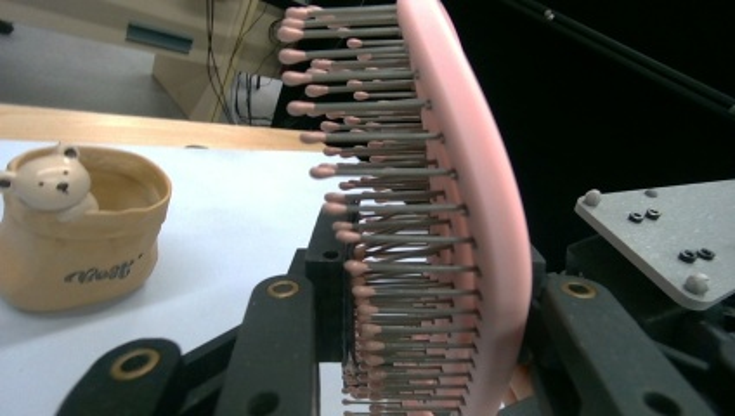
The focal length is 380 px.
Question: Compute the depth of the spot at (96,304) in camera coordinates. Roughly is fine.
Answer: around 24 cm

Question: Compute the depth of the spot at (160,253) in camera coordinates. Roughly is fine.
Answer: around 29 cm

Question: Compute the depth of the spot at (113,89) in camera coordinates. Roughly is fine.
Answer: around 164 cm

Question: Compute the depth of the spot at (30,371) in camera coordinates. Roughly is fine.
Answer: around 19 cm

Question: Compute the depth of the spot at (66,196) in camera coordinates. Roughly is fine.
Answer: around 18 cm

